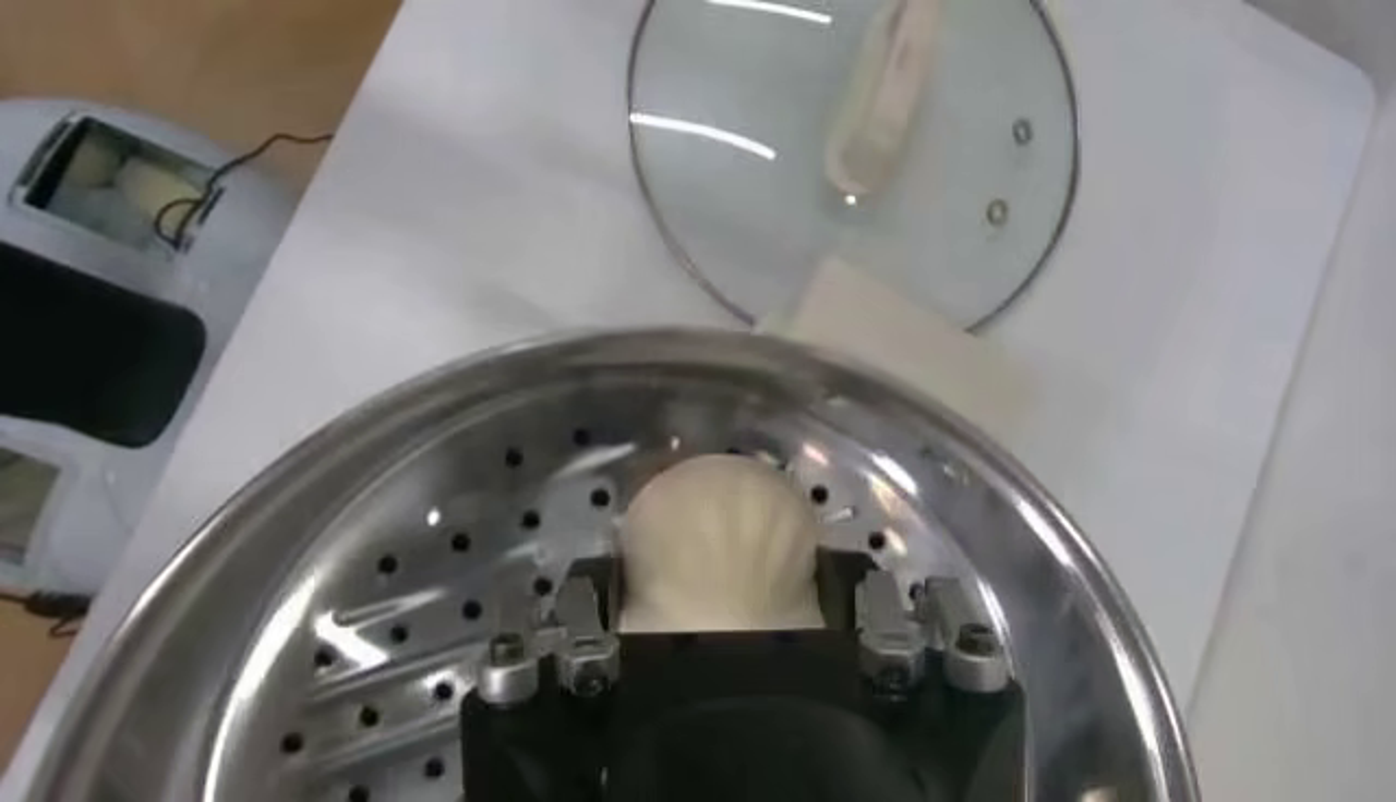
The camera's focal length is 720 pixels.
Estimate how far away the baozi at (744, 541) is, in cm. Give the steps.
Real span ≈ 6.3 cm
Endpoints: (622, 545), (818, 540)
Span in the image = sqrt((818 - 622)^2 + (545 - 540)^2) = 196 px
Depth = focal length * real span / span in the image = 720 * 6.3 / 196 = 23.1 cm
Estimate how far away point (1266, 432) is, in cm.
46.6
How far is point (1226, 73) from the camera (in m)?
0.483
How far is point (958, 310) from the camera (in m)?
0.440
